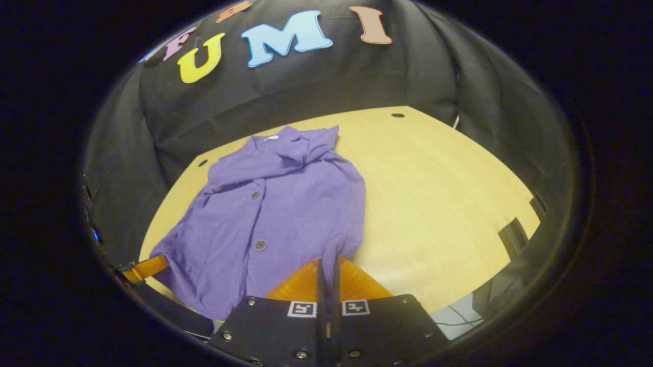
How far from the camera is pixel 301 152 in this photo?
1.228 feet

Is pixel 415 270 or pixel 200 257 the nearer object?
pixel 415 270

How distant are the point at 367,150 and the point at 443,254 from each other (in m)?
0.31

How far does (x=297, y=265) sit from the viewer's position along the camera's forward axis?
201mm

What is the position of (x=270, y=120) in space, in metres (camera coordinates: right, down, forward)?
(-0.253, -0.335, 0.635)

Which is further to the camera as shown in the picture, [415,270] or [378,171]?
[378,171]

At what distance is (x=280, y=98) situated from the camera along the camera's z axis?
0.56 m

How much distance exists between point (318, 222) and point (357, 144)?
0.28 metres

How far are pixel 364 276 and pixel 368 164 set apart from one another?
28.5 cm

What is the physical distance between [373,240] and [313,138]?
0.36 meters

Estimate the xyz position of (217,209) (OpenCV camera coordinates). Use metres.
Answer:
(-0.247, 0.056, 0.306)

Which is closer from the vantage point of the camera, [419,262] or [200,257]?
[419,262]

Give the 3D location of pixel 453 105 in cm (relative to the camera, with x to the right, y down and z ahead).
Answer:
(63.2, -46.6, 53.4)

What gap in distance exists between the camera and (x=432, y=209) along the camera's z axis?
0.768ft

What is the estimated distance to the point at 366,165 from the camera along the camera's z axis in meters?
0.35

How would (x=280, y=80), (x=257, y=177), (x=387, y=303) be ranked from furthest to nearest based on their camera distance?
(x=280, y=80) > (x=257, y=177) > (x=387, y=303)

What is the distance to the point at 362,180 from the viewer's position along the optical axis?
30.0 centimetres

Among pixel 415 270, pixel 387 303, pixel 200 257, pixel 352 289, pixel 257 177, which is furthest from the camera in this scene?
pixel 257 177

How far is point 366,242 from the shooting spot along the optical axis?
0.22 metres

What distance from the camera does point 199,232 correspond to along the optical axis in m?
0.26

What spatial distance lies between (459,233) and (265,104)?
78.0cm

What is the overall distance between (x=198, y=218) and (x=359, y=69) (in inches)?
31.37

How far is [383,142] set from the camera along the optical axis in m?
0.41
